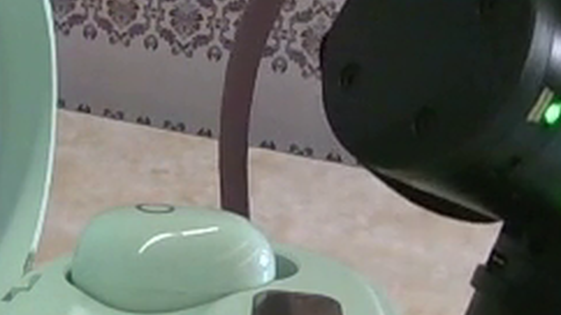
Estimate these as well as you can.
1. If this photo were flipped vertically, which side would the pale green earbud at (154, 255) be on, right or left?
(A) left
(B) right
A
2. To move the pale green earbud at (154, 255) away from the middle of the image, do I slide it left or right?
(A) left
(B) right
A
